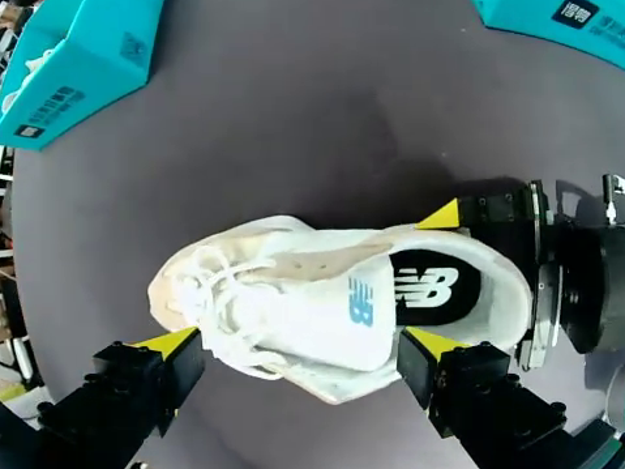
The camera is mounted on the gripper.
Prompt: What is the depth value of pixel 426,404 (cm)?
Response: It's 7.6 cm away.

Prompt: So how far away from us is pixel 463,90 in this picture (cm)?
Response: The camera is 20.5 cm from pixel 463,90.

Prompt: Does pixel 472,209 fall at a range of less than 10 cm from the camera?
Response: No

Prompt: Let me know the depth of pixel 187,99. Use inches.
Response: Estimated at 10.1 in.

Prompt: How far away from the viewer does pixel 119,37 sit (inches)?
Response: Pixel 119,37 sits about 7.8 in away.

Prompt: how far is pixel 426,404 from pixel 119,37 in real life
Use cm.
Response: Straight line: 40.7 cm.

